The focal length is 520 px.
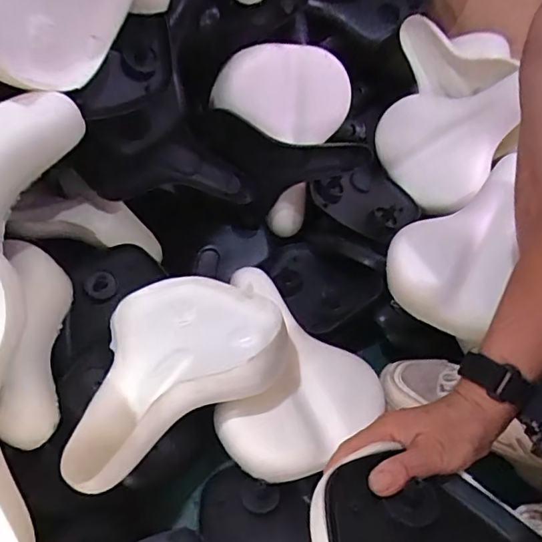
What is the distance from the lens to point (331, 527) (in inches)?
13.54

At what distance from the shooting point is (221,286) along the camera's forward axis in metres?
0.613

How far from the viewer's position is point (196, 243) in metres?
0.740

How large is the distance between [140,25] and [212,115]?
5.32 inches

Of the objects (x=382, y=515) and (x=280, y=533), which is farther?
(x=280, y=533)

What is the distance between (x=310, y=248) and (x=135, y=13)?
359 mm

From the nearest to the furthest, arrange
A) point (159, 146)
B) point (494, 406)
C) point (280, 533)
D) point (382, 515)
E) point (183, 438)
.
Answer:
point (382, 515) < point (494, 406) < point (280, 533) < point (183, 438) < point (159, 146)

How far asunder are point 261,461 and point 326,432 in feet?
0.246

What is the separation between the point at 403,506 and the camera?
36.1cm

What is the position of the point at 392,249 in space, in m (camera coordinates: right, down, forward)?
(0.146, -0.026, 0.624)

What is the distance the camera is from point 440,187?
0.733 m

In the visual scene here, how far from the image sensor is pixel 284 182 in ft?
2.319

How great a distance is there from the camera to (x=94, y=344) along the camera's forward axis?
0.592m

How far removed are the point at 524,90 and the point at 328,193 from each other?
10.92 inches

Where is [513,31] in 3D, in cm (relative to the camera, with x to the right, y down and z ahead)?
(38.8, -38.3, 82.8)

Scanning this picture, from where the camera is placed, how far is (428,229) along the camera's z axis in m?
0.631

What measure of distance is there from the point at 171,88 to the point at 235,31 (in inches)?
5.07

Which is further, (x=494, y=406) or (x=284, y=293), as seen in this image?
(x=284, y=293)

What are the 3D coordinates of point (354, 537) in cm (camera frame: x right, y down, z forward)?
(5.5, 17.6, 34.2)

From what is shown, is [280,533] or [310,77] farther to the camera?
[310,77]

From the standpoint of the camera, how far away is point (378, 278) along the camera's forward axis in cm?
64.1

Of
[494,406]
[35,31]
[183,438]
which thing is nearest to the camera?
[494,406]

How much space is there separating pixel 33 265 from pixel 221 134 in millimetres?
276
